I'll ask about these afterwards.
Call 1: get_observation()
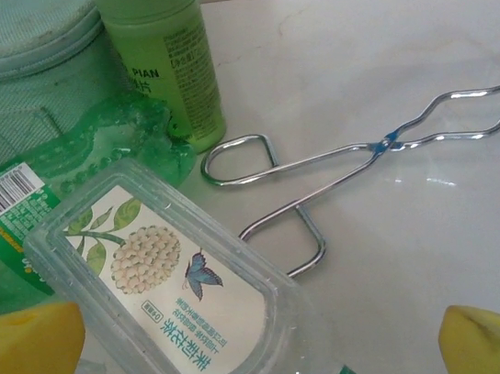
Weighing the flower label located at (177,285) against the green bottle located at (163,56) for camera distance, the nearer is the flower label.
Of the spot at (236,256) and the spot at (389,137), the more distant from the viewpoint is the spot at (389,137).
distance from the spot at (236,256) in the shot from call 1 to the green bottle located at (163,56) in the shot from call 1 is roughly 11.5cm
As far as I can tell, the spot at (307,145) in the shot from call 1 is 22.8cm from the camera.
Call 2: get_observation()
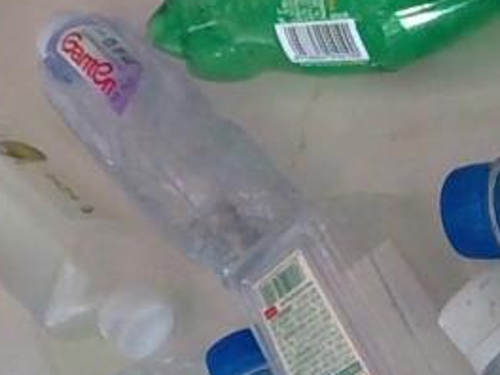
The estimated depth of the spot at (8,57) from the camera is 47.6cm.
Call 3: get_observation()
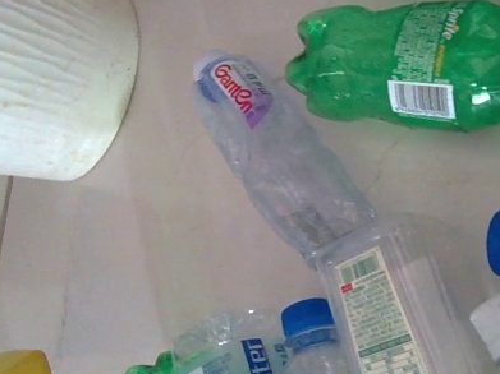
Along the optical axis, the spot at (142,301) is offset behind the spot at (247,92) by 12.5cm.
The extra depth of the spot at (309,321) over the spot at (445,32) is 5.6cm.
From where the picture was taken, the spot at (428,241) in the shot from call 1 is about 17.6cm away.
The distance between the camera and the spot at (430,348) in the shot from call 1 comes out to 14.6cm.
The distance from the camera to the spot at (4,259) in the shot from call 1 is 14.3cm.
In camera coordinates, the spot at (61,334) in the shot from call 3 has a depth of 52.4cm.
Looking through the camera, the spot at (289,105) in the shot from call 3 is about 30.7cm away.
